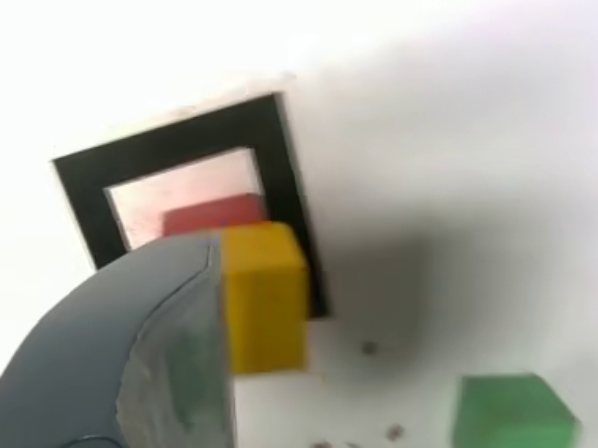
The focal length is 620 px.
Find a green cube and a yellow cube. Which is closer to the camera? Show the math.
Green cube: pixel (513, 431), depth: about 27.2 cm
Yellow cube: pixel (261, 256), depth: about 20.0 cm
Compare the depths: 20.0 < 27.2
Answer: yellow cube
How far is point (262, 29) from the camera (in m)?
0.235
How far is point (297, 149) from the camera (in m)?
0.255
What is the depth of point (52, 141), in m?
0.250
